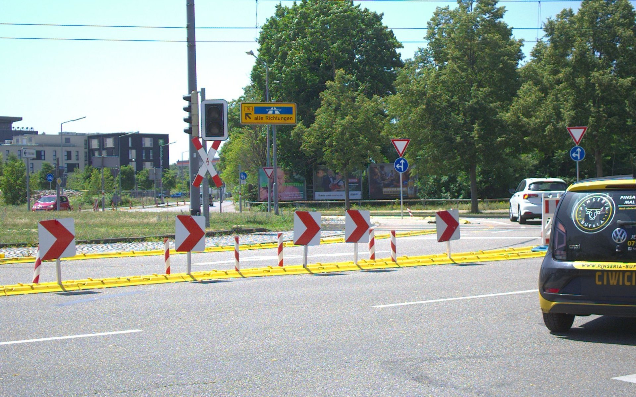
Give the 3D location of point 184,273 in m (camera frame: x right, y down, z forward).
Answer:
(-1.85, 1.11, 15.92)

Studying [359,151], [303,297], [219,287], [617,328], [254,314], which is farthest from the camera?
[359,151]

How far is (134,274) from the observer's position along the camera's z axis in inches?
670

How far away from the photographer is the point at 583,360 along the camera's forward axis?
9319mm

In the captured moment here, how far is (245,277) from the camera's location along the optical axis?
53.0 ft

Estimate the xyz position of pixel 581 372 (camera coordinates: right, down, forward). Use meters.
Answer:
(2.06, 1.37, 8.80)

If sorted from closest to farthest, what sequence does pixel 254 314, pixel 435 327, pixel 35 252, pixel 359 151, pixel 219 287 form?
pixel 435 327
pixel 254 314
pixel 219 287
pixel 35 252
pixel 359 151

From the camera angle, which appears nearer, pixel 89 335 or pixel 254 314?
pixel 89 335

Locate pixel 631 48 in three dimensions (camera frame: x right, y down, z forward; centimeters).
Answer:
(1571, -722, 5655)

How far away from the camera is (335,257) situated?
20101 mm

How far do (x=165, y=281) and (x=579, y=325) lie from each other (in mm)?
7237

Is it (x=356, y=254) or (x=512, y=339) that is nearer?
(x=512, y=339)

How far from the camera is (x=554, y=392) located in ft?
26.4

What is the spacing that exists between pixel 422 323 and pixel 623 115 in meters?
46.6

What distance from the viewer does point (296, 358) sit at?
30.8 feet

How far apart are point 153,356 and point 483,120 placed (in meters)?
53.1

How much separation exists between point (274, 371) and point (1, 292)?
618 centimetres

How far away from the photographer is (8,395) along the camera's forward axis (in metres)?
7.97

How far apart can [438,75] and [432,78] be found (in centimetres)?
317

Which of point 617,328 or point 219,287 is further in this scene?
point 219,287

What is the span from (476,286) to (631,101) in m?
44.2

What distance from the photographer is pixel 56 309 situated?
12.7 m

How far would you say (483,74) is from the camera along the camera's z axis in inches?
2474
